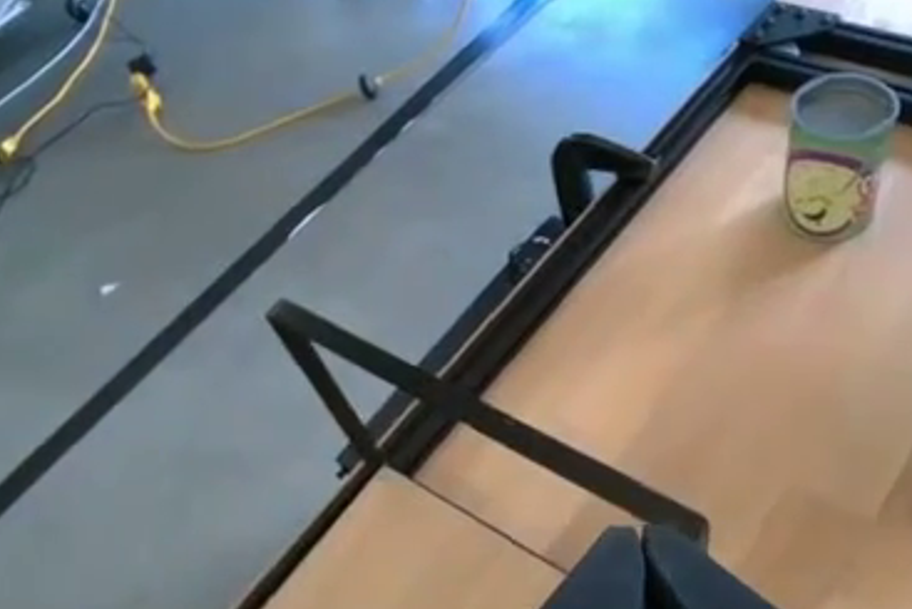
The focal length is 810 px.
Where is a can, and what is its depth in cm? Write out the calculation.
Position in the image: (846, 103)
Opposite edges: (833, 240), (847, 72)
Apparent size = √((847 − 833)² + (240 − 72)²) = 169 px
Physical size ≈ 10.5 cm
Depth = focal length × physical size ÷ apparent size = 810 × 10.5 ÷ 169 = 50.3 cm
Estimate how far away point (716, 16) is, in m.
2.19
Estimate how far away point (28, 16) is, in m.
2.66
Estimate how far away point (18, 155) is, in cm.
231.0
